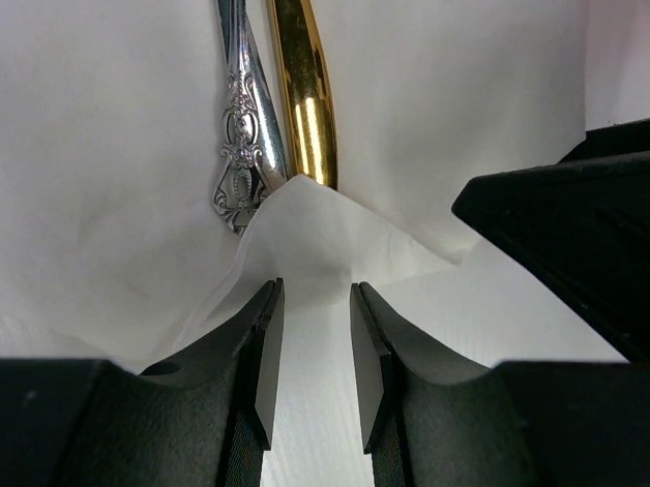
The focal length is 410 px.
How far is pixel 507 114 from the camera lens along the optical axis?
0.591 feet

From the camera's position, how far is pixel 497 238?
0.375ft

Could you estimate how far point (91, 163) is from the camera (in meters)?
0.122

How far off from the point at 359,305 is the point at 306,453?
0.327 feet

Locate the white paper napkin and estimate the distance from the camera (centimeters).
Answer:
[334,239], 15.6 centimeters

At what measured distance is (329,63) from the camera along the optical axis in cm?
14.3

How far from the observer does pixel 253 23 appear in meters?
0.130

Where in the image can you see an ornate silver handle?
(238,151)

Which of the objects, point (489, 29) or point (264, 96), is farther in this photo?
point (489, 29)

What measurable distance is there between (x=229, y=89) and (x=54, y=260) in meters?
0.076

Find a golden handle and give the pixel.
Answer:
[303,100]

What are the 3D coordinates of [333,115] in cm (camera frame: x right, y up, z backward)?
(0.3, 4.7, -14.8)

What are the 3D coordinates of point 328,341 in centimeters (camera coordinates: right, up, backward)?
(0.2, -4.2, -17.3)

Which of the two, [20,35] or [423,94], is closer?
[20,35]

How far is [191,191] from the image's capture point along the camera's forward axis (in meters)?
0.135

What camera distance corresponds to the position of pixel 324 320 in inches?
6.65

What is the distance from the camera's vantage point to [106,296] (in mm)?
133

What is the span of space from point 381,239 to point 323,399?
0.251 ft

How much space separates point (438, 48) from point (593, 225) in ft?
0.315

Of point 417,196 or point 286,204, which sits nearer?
point 286,204
